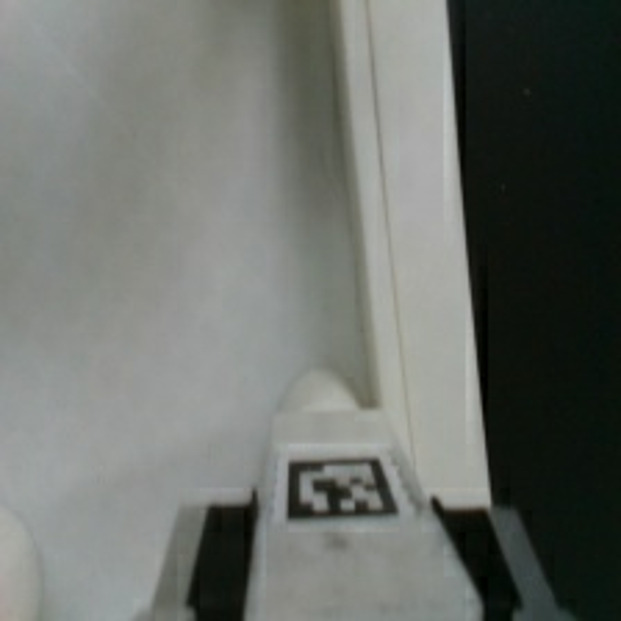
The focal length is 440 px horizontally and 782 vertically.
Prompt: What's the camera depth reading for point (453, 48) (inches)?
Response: 5.7

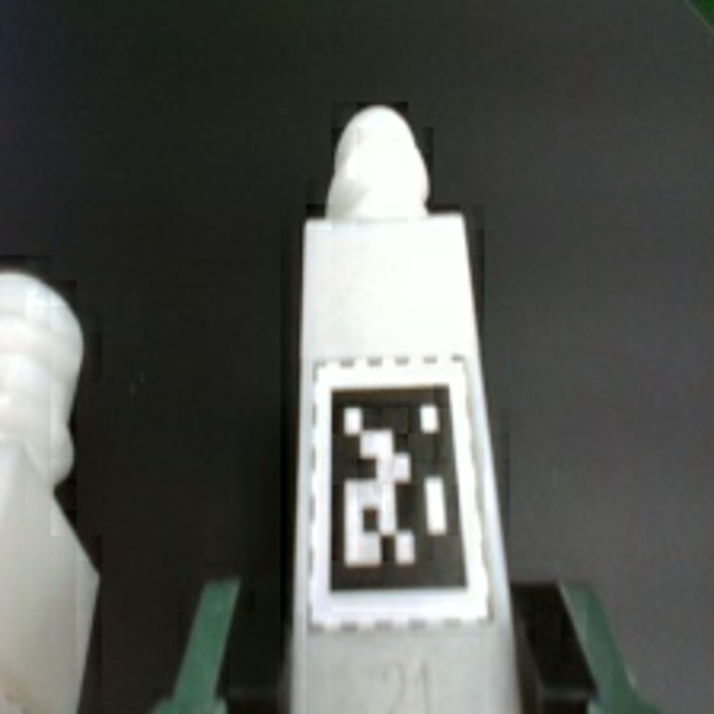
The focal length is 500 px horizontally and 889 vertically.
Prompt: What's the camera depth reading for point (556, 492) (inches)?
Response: 4.2

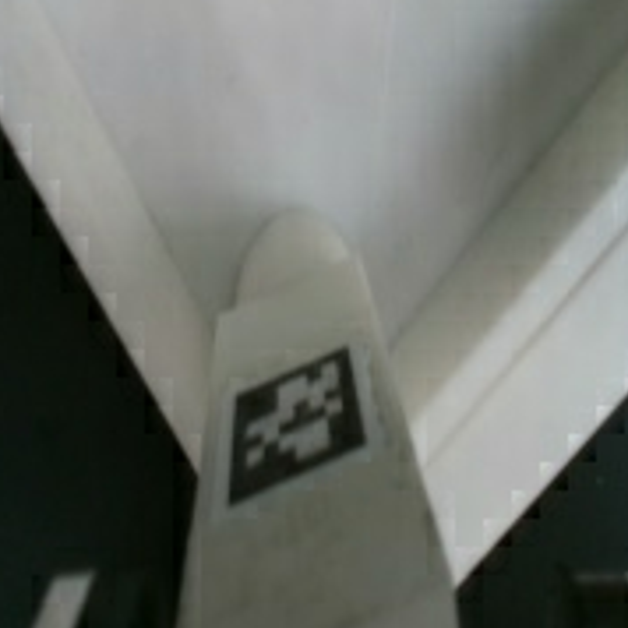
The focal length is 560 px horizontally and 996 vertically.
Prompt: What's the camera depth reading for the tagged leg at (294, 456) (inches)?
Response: 3.2

